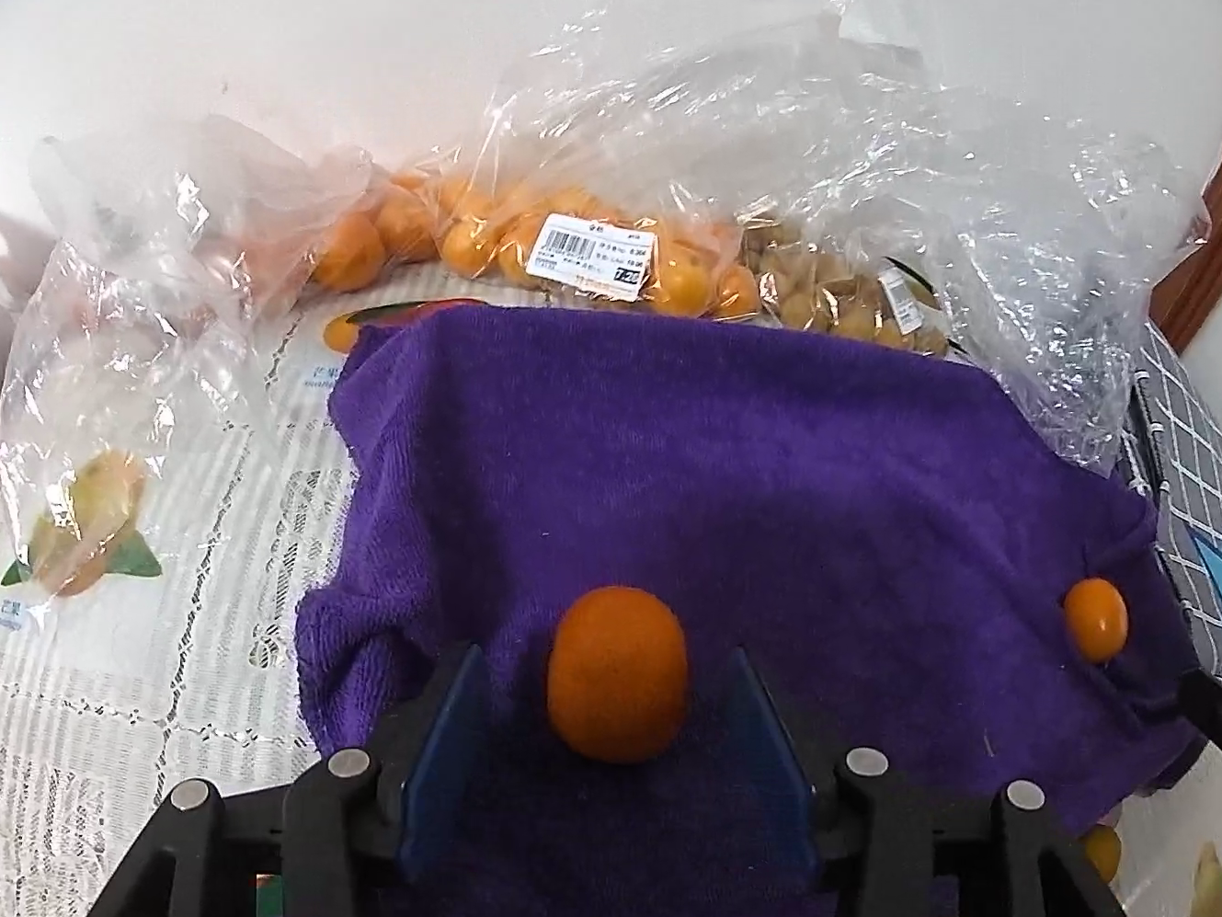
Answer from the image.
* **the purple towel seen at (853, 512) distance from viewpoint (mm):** 204
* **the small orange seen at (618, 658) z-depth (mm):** 120
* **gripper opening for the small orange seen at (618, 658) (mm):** 32
